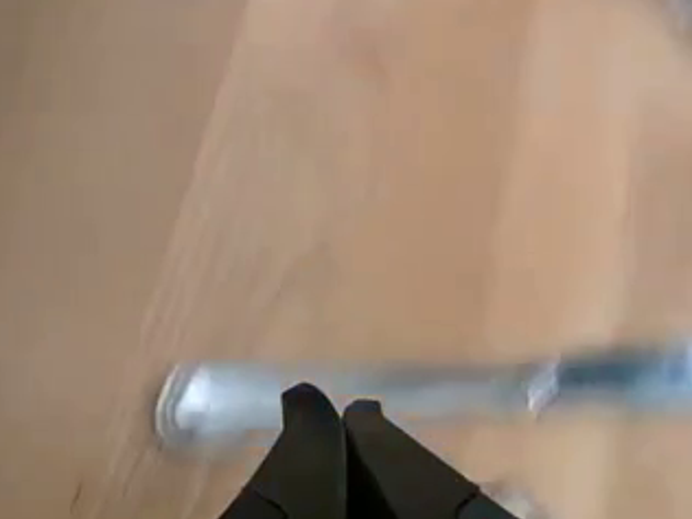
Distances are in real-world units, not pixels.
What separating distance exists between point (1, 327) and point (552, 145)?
0.163 metres

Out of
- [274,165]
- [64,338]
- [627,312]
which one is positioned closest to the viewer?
[64,338]

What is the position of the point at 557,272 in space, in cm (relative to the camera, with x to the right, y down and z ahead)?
(6.0, 0.4, 20.9)

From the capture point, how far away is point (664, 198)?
9.23 inches

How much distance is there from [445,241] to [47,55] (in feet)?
0.366

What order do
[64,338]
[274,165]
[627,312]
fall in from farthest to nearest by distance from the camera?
[627,312], [274,165], [64,338]

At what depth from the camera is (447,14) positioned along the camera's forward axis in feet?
0.727

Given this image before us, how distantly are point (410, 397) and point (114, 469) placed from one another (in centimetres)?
7.4

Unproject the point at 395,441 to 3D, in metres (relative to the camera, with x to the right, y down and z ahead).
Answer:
(0.006, 0.022, 0.087)

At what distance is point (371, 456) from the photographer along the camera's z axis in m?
0.083

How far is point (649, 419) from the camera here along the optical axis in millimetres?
206

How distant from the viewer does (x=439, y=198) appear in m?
0.200

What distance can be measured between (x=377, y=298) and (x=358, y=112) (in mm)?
52

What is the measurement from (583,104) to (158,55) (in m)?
0.133

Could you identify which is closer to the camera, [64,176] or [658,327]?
[64,176]

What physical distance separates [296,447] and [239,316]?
0.086 meters

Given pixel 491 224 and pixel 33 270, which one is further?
pixel 491 224

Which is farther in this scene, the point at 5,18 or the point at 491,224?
the point at 491,224

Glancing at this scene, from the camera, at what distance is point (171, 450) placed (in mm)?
152

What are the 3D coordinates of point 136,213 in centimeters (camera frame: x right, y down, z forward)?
(-4.9, -1.1, 16.5)

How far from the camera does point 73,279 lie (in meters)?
0.154

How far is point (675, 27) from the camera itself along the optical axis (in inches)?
10.26

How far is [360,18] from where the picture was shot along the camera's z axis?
20.8 cm
